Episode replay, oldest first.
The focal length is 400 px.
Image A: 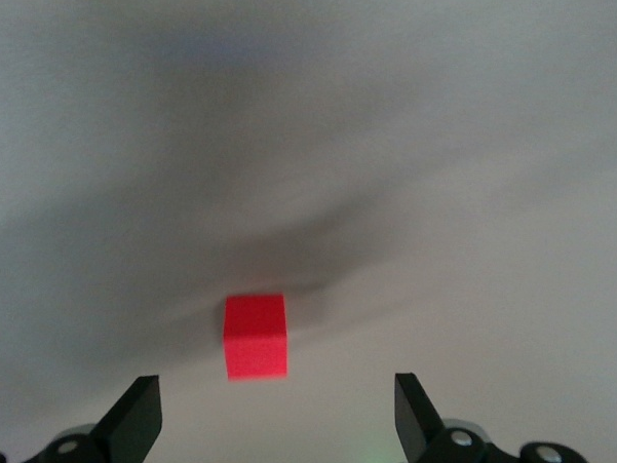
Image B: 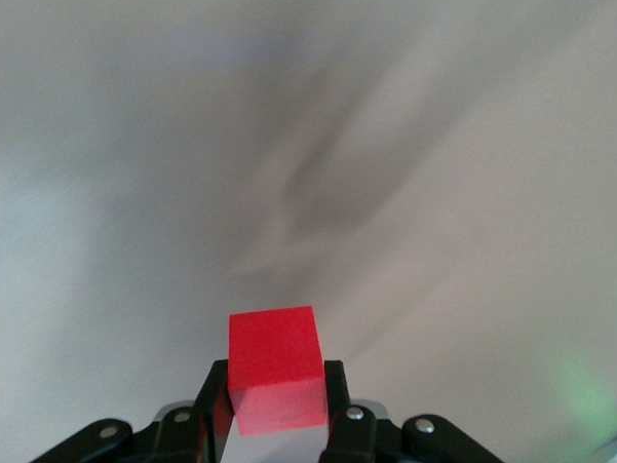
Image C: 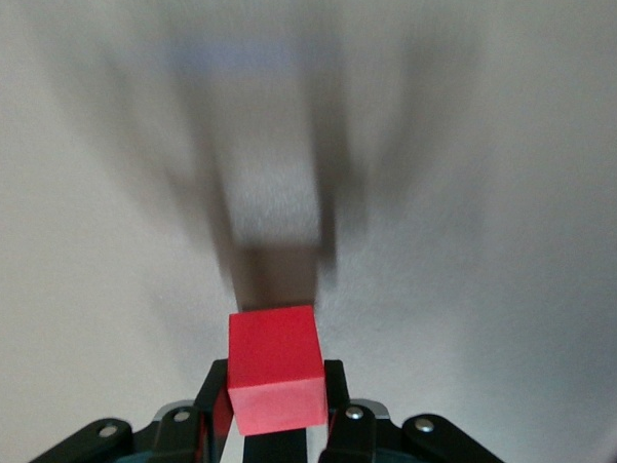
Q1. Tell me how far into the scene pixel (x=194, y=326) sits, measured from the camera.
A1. approx. 0.194 meters

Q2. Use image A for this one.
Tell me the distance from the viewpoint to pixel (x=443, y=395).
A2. approx. 0.320 meters

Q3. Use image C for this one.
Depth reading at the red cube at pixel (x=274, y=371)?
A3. approx. 0.142 meters

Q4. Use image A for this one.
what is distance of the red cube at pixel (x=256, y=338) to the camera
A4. approx. 0.218 meters

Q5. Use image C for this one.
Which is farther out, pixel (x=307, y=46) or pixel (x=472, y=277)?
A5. pixel (x=472, y=277)

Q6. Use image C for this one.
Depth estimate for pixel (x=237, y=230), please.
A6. approx. 0.167 meters

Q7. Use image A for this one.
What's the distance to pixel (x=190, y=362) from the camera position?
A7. approx. 0.271 meters

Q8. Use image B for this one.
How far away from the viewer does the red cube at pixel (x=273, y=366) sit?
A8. approx. 0.146 meters

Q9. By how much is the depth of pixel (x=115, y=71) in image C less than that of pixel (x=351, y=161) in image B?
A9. 0.068 meters

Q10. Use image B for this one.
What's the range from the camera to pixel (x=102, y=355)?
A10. approx. 0.259 meters

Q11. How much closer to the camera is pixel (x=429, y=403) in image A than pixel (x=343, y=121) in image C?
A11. 0.023 meters

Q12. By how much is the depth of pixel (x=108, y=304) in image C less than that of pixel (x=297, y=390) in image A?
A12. 0.115 meters

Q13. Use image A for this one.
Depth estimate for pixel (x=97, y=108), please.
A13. approx. 0.173 meters

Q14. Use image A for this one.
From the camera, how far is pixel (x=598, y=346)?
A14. approx. 0.303 meters

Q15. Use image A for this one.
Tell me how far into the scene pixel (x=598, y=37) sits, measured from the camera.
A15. approx. 0.177 meters

